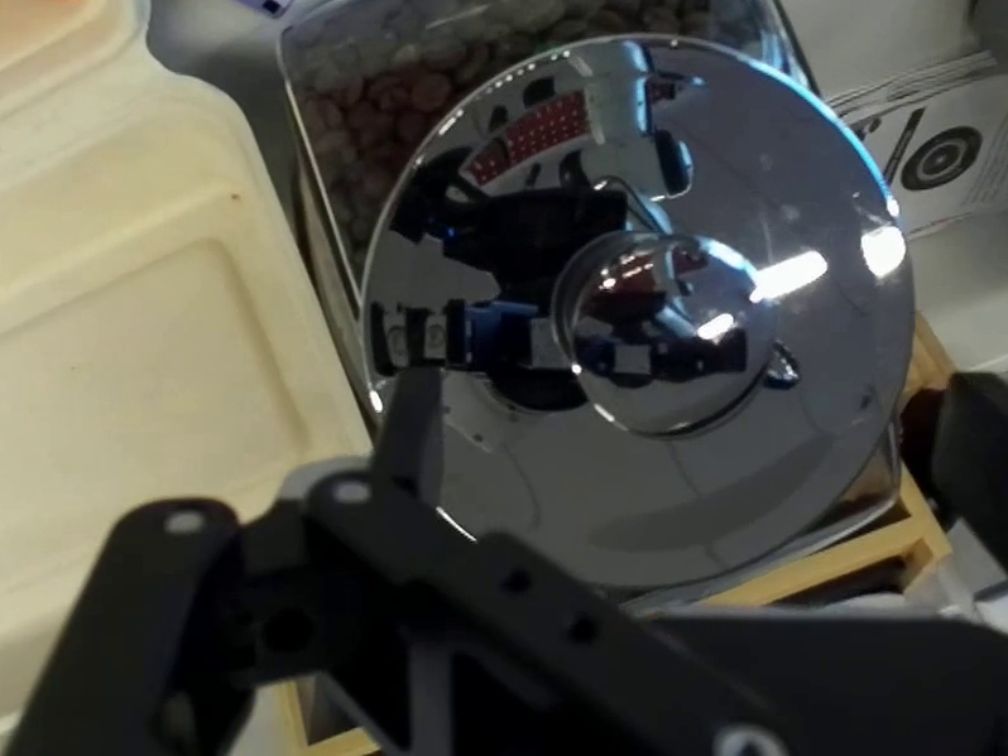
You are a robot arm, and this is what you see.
Planning a pinch grasp on the rounded knob at x=661, y=306: how wide is it, in millimeters? Number only.

45

